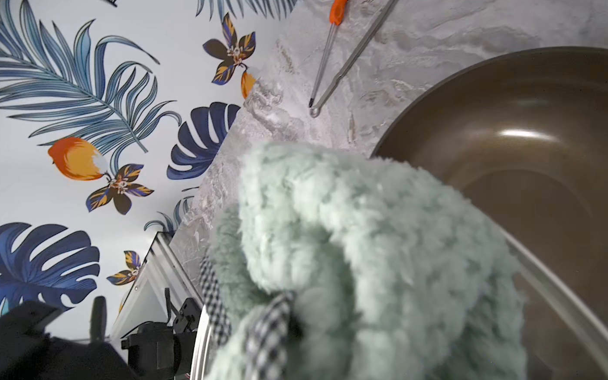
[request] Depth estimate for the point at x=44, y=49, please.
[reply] About 484 mm
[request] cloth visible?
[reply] Yes
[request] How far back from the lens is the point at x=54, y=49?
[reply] About 490 mm
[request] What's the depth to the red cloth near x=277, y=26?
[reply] No red cloth in view
